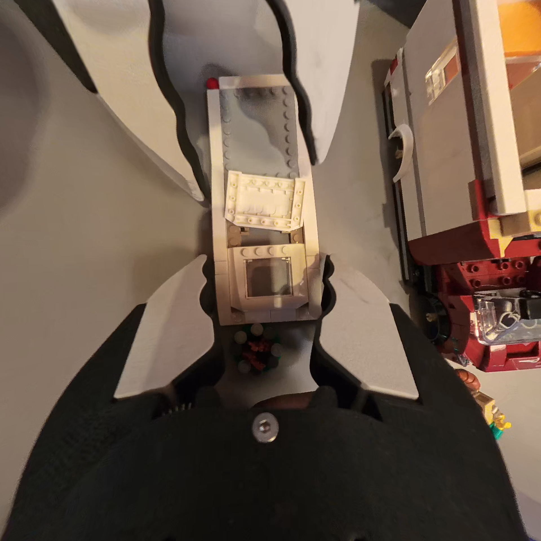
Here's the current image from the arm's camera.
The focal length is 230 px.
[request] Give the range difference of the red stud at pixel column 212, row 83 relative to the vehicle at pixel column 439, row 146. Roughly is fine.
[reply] 3 cm
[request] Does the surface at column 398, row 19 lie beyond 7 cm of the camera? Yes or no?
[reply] yes
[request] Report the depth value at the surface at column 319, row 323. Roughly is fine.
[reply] 8 cm
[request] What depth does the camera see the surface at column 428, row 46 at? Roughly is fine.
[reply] 11 cm
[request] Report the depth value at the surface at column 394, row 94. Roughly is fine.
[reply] 14 cm
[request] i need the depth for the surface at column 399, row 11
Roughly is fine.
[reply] 16 cm
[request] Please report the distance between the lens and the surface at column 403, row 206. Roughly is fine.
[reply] 15 cm
